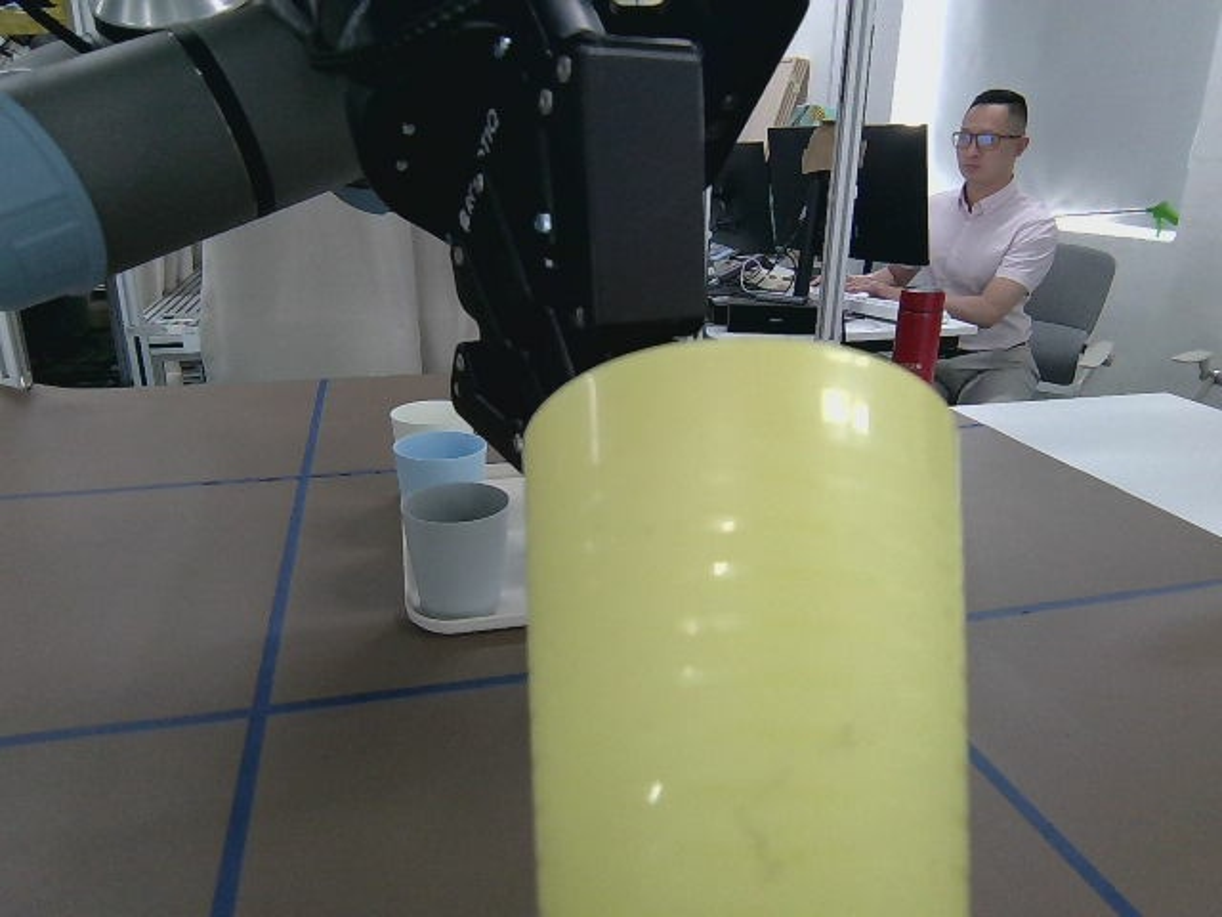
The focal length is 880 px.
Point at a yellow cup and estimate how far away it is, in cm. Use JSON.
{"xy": [749, 734], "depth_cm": 12.3}
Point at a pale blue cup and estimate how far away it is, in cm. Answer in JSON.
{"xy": [434, 457], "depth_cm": 76.4}
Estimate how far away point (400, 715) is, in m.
0.53
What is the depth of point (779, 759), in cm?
12.3
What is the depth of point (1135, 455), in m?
1.29
